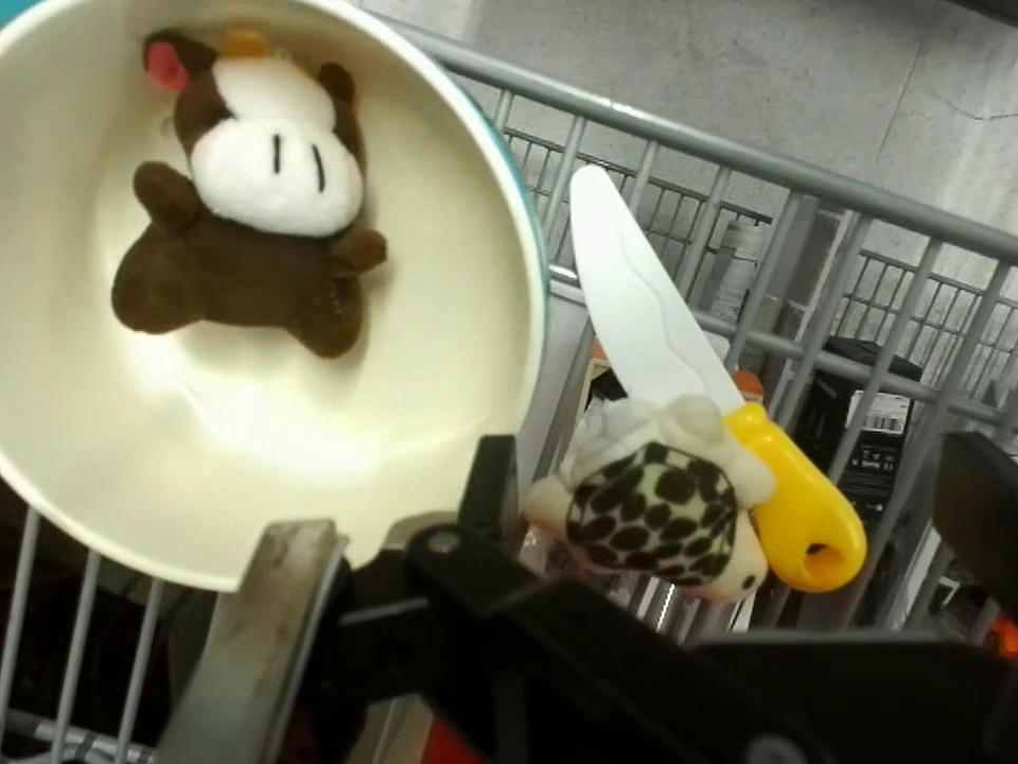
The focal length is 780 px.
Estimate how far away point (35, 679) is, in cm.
27.8
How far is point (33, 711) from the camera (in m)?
0.281
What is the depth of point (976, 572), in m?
0.147
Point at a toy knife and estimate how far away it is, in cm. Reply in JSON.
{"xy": [661, 357], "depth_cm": 21.1}
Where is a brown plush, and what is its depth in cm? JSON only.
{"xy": [223, 272], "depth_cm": 17.6}
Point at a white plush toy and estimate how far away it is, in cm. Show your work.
Location: (651, 489)
Opposite edges: (636, 570), (682, 398)
Size in pixels = sqrt((682 - 636)^2 + (570 - 398)^2) = 178 px
Actual size: about 4.7 cm
Distance = focal length * actual size / size in pixels = 780 * 4.7 / 178 = 20.6 cm
